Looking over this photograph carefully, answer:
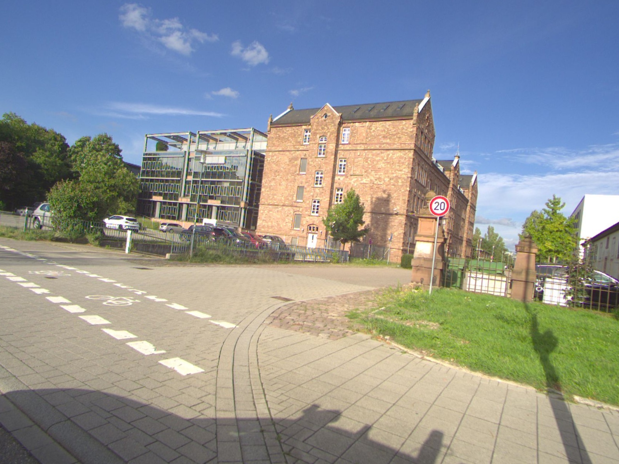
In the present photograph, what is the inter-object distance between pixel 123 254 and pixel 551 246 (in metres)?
23.5

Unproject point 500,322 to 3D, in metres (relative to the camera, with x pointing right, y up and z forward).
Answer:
(4.04, -1.85, 7.97)

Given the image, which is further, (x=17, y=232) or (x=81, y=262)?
(x=17, y=232)

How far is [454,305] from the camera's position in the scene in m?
10.0

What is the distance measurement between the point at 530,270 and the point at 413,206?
121 feet

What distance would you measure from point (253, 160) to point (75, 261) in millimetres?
48543

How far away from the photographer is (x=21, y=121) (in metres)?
62.3

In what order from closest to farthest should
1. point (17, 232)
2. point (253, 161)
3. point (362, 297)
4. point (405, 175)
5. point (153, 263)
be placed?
point (362, 297), point (153, 263), point (17, 232), point (405, 175), point (253, 161)

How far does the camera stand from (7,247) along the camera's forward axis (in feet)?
45.5

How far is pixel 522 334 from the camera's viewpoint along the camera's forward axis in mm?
6744

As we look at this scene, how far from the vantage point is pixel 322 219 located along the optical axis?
42.2 meters

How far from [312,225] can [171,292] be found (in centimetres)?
4343

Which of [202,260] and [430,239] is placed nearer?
[430,239]

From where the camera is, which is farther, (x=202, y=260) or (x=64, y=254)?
(x=202, y=260)

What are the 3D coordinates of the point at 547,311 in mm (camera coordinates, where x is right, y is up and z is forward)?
(6612, -2109, 10448)

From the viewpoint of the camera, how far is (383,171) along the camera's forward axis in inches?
1863

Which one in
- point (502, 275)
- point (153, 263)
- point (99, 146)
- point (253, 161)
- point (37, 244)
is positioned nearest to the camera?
point (502, 275)

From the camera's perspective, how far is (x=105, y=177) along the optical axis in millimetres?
62061

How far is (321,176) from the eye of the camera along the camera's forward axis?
51.5m

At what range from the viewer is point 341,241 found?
4143 centimetres

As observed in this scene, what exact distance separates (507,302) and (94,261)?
1299cm

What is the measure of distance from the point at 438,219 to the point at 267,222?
143 feet

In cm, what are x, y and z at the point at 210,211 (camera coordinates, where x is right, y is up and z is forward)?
(-1613, 324, 6267)
